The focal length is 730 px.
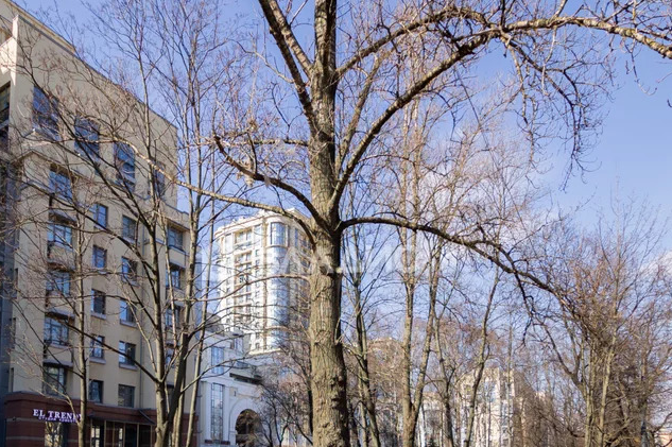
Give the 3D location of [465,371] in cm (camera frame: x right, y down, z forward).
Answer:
(688, 787, 3880)

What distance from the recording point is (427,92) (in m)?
11.6

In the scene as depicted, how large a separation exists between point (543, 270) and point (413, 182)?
1089 cm

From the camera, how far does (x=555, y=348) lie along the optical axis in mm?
27532

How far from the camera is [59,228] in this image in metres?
25.1

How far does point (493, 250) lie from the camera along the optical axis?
534 inches

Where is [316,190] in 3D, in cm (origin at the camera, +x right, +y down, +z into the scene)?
(-35, -59, 1329)

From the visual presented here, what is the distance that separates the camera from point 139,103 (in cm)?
1845

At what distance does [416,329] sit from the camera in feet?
116

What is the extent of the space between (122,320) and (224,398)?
32.0 m

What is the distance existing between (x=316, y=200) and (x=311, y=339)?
8.25 ft

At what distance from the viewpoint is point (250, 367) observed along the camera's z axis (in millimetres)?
75926

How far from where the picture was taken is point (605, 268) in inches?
1035

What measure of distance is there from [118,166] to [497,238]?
368 inches

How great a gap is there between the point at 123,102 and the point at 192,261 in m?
4.65

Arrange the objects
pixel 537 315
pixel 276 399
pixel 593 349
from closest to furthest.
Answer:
pixel 537 315 → pixel 593 349 → pixel 276 399

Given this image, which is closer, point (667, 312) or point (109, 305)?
point (667, 312)

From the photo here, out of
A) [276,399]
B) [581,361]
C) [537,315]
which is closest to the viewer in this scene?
[537,315]

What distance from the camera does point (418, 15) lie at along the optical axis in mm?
10602

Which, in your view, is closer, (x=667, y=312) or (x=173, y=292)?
(x=173, y=292)

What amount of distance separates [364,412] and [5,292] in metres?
15.0

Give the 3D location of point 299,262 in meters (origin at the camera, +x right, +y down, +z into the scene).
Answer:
(-1.11, 1.21, 22.24)

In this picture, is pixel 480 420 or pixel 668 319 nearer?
pixel 668 319
